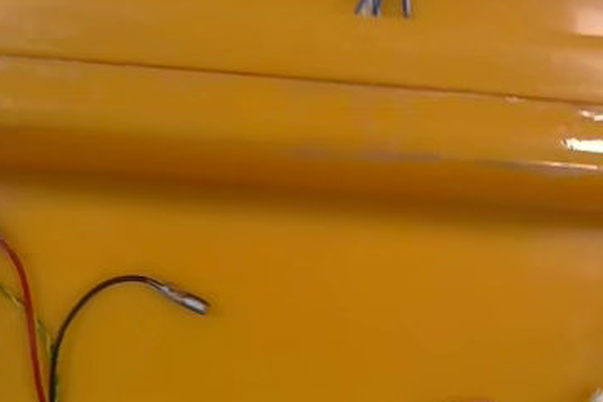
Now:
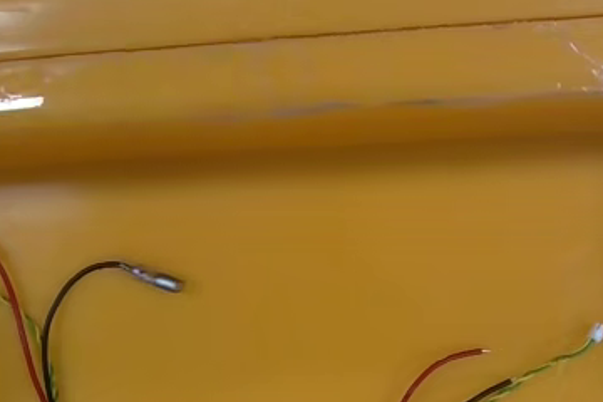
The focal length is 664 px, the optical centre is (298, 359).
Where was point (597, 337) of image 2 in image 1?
out of view
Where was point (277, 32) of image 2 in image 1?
[379, 79]
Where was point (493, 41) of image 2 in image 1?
[575, 119]
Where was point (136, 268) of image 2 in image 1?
[164, 286]
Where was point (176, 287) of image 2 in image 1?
[203, 309]
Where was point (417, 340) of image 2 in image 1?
[432, 388]
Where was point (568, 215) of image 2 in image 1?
[583, 285]
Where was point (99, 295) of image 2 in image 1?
[121, 309]
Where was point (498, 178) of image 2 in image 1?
[524, 243]
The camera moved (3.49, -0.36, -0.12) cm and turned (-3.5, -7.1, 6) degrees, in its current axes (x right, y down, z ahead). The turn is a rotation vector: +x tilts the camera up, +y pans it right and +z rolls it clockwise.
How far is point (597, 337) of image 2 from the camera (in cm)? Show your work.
In image 1: out of view, so can't triangulate
Depth by eye ≈ 22.4 cm
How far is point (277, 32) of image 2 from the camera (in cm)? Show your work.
In image 1: (379, 79)
Lens distortion: small
Corrected for the turn = (379, 79) rotated by (3.5, 7.1, -6) degrees = (434, 12)
Parallax in x = 434 − 277 = 157 px
Pixels from centre = 434 − 298 = 136 px
Depth = (focal length × move right − pixels from centre × move ahead) / parallax = (664 × 3.49 − 136 × (-0.12)) / 157 = (2317.36 − (-16.32)) / 157 = 2333.68 / 157 = 14.9 cm
